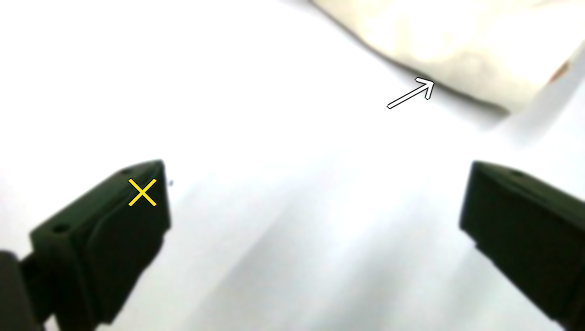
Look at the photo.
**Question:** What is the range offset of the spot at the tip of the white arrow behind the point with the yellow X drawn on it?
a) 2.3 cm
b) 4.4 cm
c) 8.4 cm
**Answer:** c) 8.4 cm

